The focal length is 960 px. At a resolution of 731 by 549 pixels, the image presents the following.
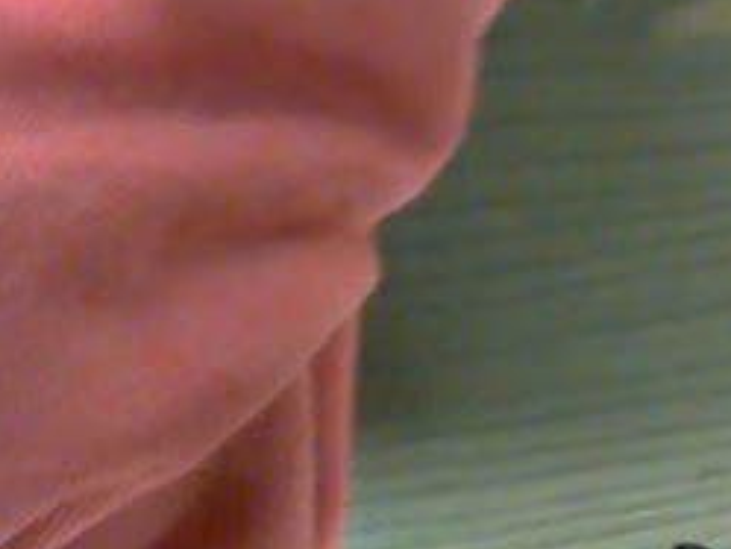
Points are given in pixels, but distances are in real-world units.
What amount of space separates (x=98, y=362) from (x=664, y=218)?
77 millimetres

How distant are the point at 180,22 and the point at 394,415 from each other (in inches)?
2.20

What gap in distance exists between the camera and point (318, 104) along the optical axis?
105 mm

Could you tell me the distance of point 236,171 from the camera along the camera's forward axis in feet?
0.336

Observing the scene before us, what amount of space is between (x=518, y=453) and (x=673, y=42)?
0.058 meters

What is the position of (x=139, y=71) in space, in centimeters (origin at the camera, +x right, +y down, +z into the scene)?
(-2.4, -2.1, 10.0)

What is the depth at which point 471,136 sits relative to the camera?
120mm

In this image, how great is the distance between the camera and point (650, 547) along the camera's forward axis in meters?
0.138

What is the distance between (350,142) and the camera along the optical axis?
4.21 inches

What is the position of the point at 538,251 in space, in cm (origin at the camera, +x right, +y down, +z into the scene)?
(2.2, -0.3, 12.5)

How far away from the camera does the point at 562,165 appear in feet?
0.408

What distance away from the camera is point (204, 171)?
101 millimetres

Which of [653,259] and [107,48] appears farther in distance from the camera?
[653,259]

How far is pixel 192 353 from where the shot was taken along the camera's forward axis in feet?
0.332

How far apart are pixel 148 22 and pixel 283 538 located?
0.061 metres

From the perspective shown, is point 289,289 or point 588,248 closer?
point 289,289

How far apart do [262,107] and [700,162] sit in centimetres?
6.2

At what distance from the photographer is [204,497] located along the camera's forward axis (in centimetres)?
10.9

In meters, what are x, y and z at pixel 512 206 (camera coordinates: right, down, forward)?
(0.019, -0.009, 0.123)
